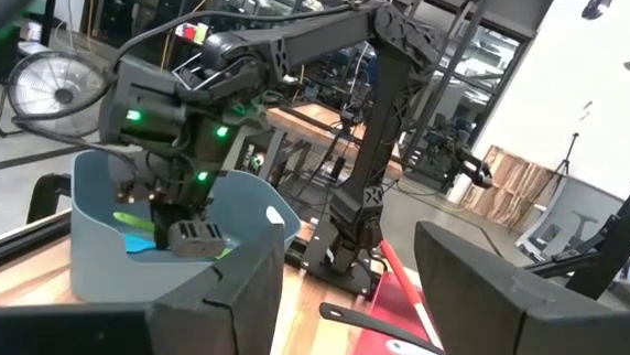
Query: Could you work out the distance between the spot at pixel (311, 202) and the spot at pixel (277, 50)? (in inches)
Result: Approx. 91.7 inches.
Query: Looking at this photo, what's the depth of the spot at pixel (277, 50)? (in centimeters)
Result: Approx. 35.4 centimeters.
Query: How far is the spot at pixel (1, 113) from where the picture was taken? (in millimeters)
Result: Approx. 2342 millimeters.
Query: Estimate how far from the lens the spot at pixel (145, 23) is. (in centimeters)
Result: Approx. 459.7 centimeters.
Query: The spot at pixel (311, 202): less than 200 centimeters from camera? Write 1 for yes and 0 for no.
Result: 0
